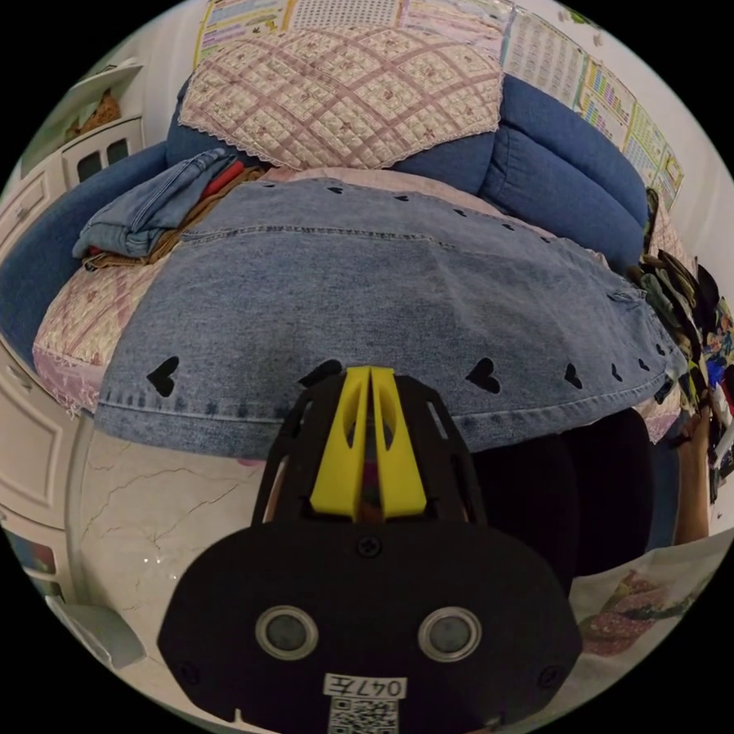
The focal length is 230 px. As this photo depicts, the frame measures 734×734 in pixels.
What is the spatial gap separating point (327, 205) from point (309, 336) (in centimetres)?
93.1

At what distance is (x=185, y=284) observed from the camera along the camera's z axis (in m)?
0.657

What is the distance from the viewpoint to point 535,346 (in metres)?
0.714

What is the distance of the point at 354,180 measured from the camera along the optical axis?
1397mm

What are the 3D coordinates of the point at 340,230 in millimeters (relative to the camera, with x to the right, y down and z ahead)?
(-119, -590, 892)

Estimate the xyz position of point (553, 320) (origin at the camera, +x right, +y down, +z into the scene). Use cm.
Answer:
(85.9, -22.3, 83.0)

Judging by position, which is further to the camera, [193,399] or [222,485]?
[222,485]

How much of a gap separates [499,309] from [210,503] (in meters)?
2.762

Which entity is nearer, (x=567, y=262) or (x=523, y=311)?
(x=523, y=311)

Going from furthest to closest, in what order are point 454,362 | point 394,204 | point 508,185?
point 508,185
point 394,204
point 454,362

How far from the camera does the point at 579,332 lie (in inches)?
32.60

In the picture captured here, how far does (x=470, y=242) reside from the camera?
1056 mm

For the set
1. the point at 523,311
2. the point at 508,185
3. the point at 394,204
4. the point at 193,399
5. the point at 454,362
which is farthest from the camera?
the point at 508,185

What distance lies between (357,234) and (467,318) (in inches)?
23.08

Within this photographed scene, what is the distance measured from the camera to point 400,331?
647 millimetres

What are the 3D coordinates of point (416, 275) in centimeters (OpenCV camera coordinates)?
(18.1, -34.1, 79.6)

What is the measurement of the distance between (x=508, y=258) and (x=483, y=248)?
158 mm

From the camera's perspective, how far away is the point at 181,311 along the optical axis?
59.9cm

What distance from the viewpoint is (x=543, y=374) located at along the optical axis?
65.0 cm

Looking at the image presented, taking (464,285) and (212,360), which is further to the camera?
(464,285)

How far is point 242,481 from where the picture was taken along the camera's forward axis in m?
1.883

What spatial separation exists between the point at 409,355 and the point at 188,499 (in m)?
2.599

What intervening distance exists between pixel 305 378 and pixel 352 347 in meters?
0.148
